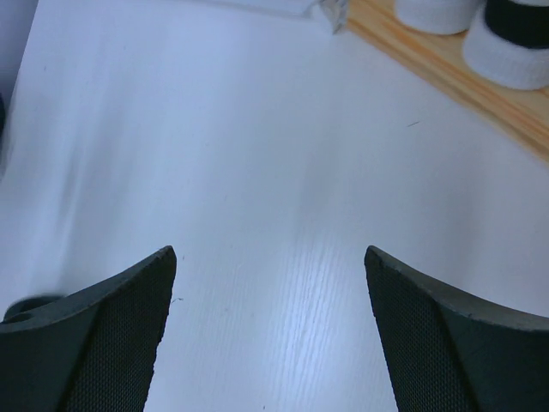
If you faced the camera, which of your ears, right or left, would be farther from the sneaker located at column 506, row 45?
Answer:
right
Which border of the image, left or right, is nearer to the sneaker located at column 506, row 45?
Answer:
right
